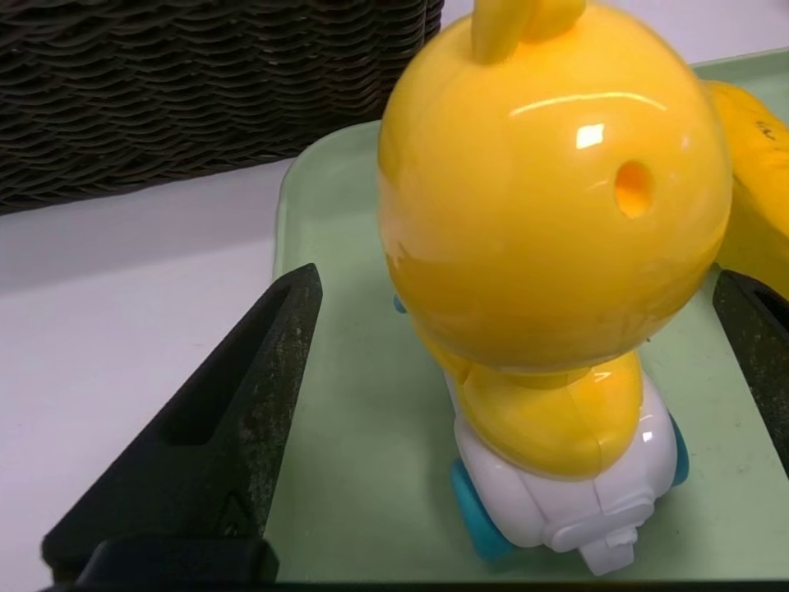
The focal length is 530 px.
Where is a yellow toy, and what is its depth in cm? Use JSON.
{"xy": [554, 165], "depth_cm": 6.1}
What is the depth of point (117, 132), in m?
0.20
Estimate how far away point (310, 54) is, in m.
0.19
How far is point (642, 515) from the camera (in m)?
0.12
